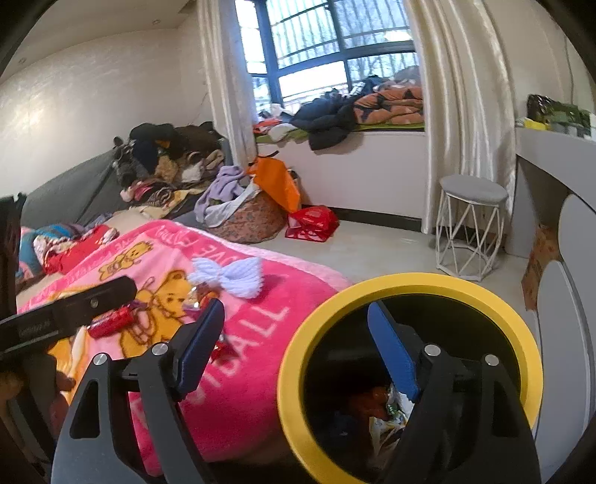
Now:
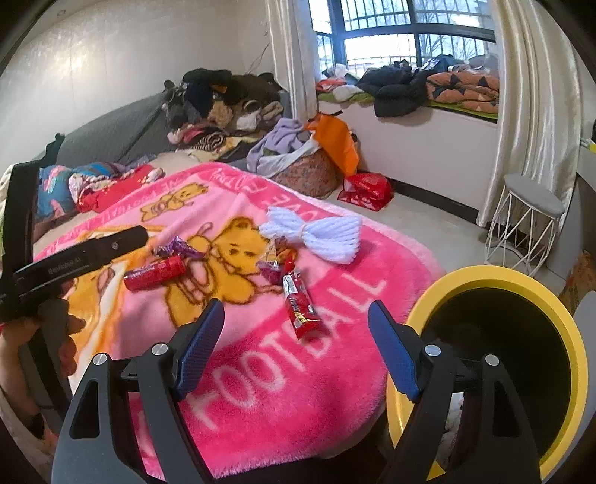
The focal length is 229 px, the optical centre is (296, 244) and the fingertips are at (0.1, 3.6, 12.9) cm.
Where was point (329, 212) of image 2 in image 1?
[247, 255]
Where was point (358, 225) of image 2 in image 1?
[258, 263]
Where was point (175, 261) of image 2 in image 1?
[124, 311]
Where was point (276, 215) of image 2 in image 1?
[199, 265]
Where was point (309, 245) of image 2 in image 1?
[224, 286]
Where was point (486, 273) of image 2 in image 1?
[390, 282]
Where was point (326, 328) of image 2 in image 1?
[235, 352]
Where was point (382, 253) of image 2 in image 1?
[287, 284]
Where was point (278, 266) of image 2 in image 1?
[198, 307]
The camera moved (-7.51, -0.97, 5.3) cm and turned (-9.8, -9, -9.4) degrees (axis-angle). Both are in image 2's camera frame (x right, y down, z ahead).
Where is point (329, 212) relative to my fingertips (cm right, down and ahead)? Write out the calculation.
In image 1: (247, 255)
Lens distortion: small
Corrected for the turn = (247, 255) rotated by (9.8, 9, 9.4) degrees = (285, 211)
Disparity in x = 285 - 329 = -44 px
Pixels from centre = 285 - 296 = -11 px
Depth = (focal length × move right - pixels from centre × move ahead) / disparity = (229 × (-7.51) - (-11) × 5.3) / (-44) = (-1719.79 - (-58.3)) / (-44) = -1661.49 / (-44) = 37.8 cm
Right of the camera = (x - centre x) × depth / focal length = (329 - 296) × 37.8 / 229 = 5.4 cm
Down from the camera = (y - centre y) × depth / focal length = (212 - 244) × 37.8 / 229 = -5.3 cm
From the fingertips = (right, down, depth) - fingertips = (5.4, -5.3, 37.8) - (0.1, 3.6, 12.9) = (5.3, -8.9, 24.9) cm
Between the fingers? no
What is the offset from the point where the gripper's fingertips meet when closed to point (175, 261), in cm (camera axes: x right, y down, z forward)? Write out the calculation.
In image 1: (124, 311)
Lens distortion: too large to triangulate
Depth ≈ 27.1 cm
Right of the camera ≈ -15.9 cm
Down from the camera ≈ 2.2 cm
From the fingertips = (right, down, depth) - fingertips = (-15.9, 2.2, 27.1) - (0.1, 3.6, 12.9) = (-16.0, -1.4, 14.2) cm
Between the fingers? no
